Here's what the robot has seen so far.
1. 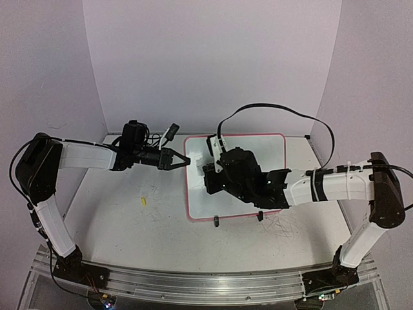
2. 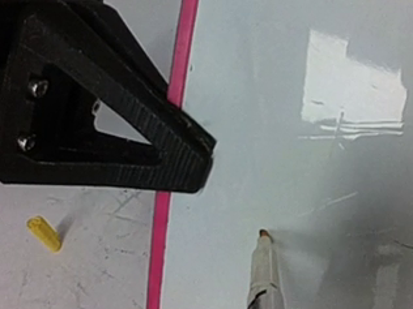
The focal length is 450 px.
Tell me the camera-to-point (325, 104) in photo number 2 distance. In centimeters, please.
12.3 centimetres
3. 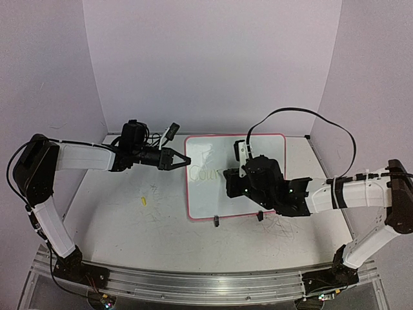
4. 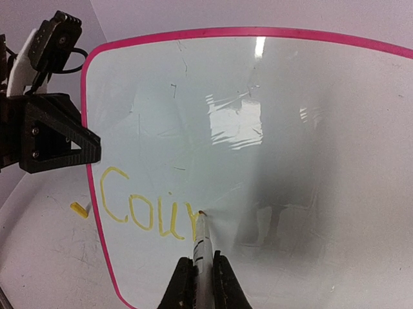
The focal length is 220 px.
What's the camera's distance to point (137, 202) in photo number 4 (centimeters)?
16.2 centimetres
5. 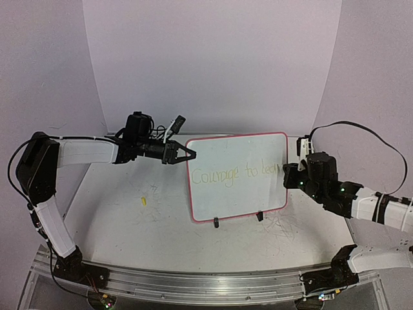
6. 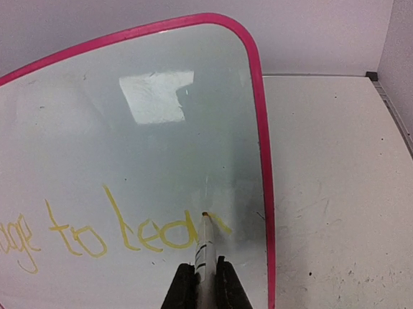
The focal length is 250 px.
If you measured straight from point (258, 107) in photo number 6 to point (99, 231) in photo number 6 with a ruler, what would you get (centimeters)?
13.3 centimetres
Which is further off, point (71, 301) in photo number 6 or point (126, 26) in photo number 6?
point (126, 26) in photo number 6
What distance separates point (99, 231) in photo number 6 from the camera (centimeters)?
15.8 centimetres
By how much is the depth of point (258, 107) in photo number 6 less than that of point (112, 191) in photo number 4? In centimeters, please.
3.8 centimetres
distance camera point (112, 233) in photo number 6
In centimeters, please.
15.8 centimetres
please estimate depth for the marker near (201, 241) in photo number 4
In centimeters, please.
10.7 centimetres
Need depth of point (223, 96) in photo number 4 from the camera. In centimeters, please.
12.0 centimetres
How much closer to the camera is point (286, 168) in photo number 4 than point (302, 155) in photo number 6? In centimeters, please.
24.2 centimetres
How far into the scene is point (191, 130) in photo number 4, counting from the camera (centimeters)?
13.2 centimetres
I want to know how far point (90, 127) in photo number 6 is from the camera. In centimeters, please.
13.5 centimetres
